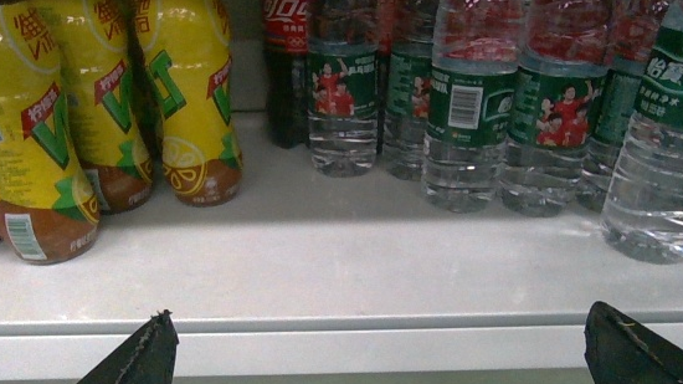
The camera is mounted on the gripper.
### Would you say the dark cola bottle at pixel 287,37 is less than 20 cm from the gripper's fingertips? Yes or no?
No

